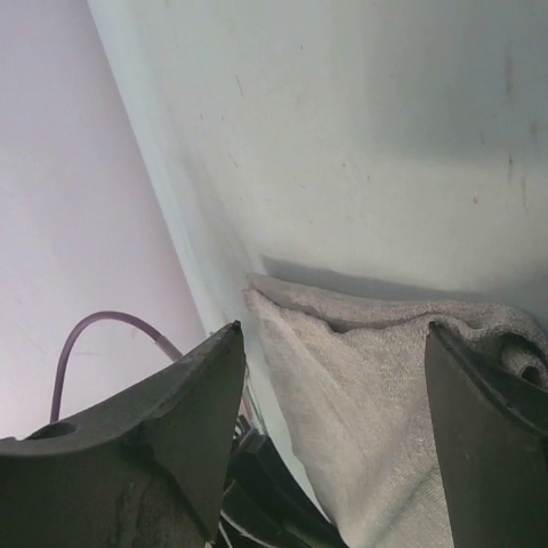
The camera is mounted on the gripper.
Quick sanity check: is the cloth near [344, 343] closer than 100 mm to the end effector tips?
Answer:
Yes
